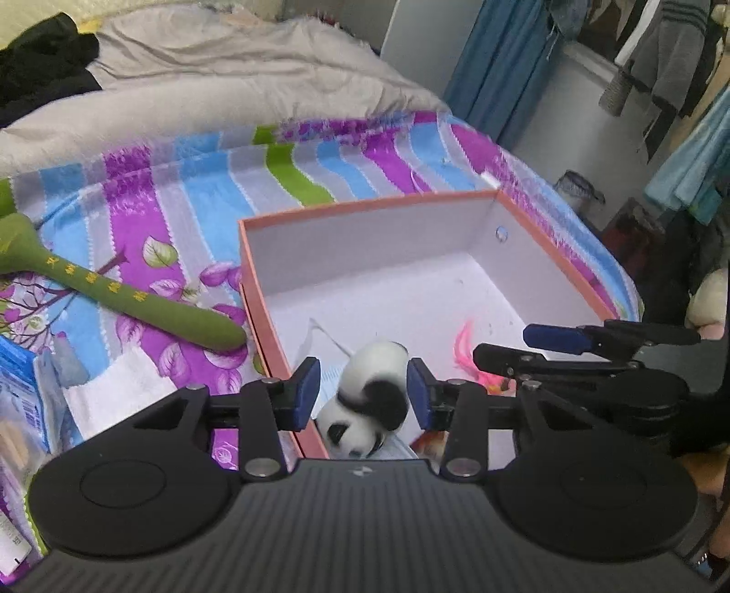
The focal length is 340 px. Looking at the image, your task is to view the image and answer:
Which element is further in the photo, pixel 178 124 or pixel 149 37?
pixel 149 37

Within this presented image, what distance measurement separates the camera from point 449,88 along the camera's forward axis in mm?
2054

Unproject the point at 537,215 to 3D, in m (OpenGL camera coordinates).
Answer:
(0.356, 0.146, -0.624)

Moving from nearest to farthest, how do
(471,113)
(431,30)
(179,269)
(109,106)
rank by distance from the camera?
(179,269), (109,106), (431,30), (471,113)

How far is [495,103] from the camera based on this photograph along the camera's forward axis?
1876 mm

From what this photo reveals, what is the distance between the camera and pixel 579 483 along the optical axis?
46mm

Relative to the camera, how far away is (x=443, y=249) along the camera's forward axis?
1.532 feet

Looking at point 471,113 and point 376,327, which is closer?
point 376,327

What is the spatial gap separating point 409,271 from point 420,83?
6.473 ft

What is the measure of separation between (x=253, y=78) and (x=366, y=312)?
52.3cm

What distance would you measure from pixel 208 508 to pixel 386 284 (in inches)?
15.29

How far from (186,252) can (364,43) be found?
1271 millimetres

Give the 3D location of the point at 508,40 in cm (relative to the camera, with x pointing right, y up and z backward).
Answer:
(92.4, 156.5, -160.3)

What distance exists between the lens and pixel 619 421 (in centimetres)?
11.0

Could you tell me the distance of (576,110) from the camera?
1625mm

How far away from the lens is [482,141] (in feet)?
2.243

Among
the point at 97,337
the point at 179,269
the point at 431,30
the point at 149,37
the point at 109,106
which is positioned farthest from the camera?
the point at 431,30

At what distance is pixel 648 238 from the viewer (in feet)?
3.881

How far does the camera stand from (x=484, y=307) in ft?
1.448

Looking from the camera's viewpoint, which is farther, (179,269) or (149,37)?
(149,37)

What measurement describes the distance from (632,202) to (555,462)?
2058 millimetres

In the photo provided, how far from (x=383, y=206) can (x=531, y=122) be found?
85.51 inches

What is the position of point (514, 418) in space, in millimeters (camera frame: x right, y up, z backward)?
(43, -38, -86)
